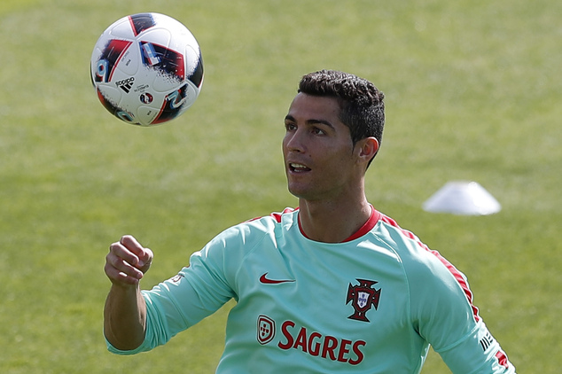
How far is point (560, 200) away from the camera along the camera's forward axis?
2541cm

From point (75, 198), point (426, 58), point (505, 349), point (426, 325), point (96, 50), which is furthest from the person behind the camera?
point (426, 58)

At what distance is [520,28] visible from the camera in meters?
40.0

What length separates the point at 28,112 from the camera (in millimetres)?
31500

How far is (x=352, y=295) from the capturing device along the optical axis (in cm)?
845

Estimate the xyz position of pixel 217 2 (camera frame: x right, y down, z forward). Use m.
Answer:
(-1.38, -4.02, 42.16)

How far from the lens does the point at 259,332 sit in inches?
341

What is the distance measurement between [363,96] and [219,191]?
55.6 ft

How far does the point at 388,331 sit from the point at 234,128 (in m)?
22.6

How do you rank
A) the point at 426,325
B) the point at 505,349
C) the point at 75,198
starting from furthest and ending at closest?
the point at 75,198 > the point at 505,349 > the point at 426,325

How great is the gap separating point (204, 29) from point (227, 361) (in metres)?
30.7

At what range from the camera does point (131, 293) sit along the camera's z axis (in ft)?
27.0

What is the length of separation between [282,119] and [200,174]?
5332 mm

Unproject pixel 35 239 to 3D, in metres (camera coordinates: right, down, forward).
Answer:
(-2.82, 0.61, 22.27)

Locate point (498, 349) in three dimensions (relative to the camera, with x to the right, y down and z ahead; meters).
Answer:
(0.95, 0.71, 8.41)

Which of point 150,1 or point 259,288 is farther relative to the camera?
point 150,1

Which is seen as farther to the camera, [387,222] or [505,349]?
[505,349]

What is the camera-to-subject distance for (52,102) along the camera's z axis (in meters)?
32.5

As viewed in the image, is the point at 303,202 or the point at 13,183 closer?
the point at 303,202

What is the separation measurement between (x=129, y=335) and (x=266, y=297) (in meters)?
0.65

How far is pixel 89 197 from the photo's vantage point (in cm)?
2494

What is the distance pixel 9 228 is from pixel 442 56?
16.2m

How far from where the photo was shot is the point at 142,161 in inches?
1082
